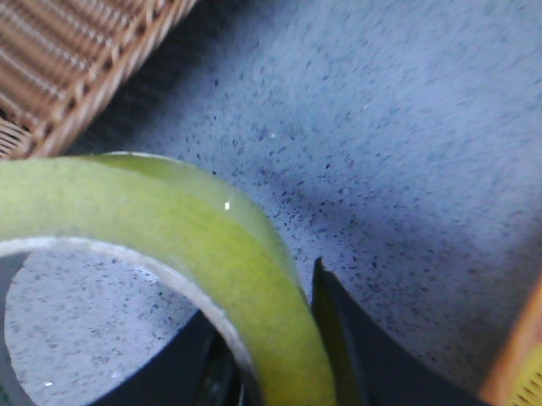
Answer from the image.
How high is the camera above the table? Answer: It's 23.6 cm up.
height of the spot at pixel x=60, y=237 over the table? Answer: It's 16.4 cm up.
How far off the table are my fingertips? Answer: The tips are 11.7 cm up.
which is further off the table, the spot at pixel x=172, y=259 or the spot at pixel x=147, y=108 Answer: It's the spot at pixel x=172, y=259.
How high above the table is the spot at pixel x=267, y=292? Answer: Its height is 15.3 cm.
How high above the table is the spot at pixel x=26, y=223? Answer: Its height is 16.3 cm.
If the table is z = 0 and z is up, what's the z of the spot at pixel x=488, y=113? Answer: It's 0.0 cm up.
